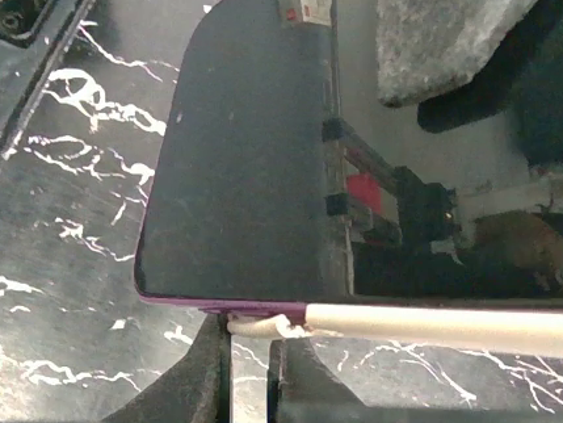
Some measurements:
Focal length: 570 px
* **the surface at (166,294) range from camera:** 11 centimetres
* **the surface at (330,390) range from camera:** 9 centimetres
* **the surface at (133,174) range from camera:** 36 centimetres
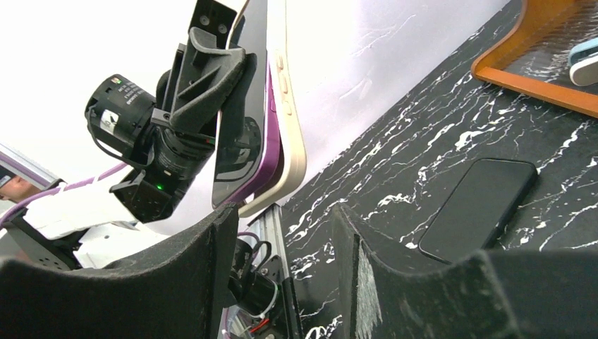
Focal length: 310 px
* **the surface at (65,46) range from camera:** 58 centimetres
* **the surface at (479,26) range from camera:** 65 centimetres
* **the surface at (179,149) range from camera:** 29 centimetres
